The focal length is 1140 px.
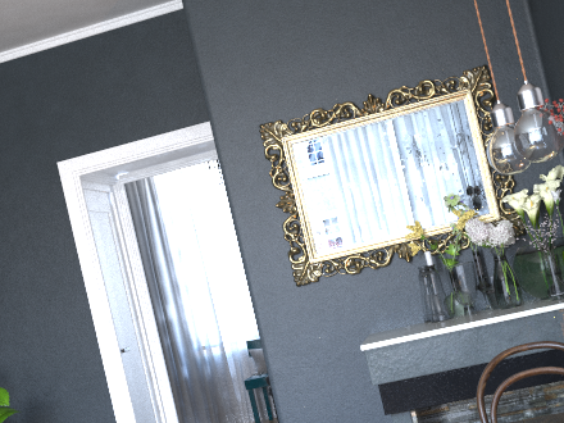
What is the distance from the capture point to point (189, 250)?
11206mm

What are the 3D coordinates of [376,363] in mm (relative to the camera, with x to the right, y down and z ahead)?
(381, 620, 4663)

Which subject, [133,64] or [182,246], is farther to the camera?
[182,246]

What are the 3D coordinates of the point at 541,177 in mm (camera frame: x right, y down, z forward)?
(1125, -142, 5150)

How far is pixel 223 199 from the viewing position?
36.7 feet

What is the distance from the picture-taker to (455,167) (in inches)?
205

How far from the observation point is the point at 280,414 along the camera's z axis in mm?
5317

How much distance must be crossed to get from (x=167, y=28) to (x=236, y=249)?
186 inches

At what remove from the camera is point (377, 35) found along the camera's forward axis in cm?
530

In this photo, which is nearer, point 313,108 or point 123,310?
point 313,108

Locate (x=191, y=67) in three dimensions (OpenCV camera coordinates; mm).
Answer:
(-522, -825, 6584)

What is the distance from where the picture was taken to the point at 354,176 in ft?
17.3

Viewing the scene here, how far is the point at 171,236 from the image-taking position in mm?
11249

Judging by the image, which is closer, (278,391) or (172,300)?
(278,391)

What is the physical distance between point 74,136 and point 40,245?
26.8 inches

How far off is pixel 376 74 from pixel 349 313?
43.0 inches

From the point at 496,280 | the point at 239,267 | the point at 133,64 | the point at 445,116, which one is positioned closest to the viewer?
the point at 496,280

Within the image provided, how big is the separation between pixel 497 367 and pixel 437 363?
0.77 feet

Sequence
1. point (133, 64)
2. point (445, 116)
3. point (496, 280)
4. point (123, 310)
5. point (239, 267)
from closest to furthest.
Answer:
point (496, 280), point (445, 116), point (133, 64), point (123, 310), point (239, 267)

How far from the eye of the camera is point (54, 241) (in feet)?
21.9

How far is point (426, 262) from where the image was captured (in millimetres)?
5244

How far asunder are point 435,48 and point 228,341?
20.7ft

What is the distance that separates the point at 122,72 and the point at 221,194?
4.60 meters
